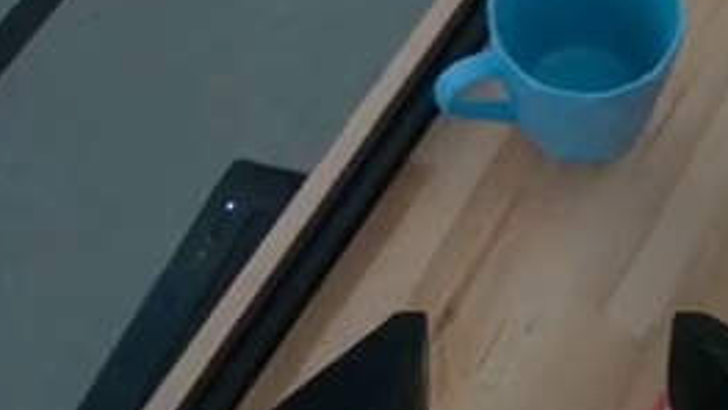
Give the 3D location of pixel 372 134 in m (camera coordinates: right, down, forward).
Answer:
(0.006, -0.038, 0.488)

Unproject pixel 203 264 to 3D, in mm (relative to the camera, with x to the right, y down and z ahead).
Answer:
(-151, 57, 892)

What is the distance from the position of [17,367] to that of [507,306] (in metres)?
1.19

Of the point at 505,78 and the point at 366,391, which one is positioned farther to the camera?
the point at 505,78

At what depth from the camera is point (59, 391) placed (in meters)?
1.43

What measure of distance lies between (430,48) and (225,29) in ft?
3.81

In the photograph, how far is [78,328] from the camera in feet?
4.80

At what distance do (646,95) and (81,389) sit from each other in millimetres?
1213

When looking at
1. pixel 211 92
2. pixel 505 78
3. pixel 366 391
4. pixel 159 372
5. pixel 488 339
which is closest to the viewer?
pixel 366 391

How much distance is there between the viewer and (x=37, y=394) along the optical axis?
1.44m

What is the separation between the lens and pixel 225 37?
160.3 centimetres

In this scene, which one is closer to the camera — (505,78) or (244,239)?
(505,78)

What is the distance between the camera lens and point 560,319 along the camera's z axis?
44.3 cm

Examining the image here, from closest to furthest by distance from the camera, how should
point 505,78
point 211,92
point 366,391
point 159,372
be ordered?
point 366,391
point 505,78
point 159,372
point 211,92

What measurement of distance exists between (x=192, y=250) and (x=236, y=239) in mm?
46

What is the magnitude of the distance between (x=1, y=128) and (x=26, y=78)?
100mm

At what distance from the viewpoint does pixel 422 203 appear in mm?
481

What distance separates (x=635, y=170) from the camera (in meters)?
0.46

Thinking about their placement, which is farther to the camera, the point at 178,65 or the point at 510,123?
the point at 178,65

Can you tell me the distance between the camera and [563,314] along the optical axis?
444mm

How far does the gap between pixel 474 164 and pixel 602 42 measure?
0.09 m

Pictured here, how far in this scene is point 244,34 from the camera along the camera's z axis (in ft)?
5.24

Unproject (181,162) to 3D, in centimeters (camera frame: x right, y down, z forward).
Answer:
(-29.4, -7.1, 153.0)
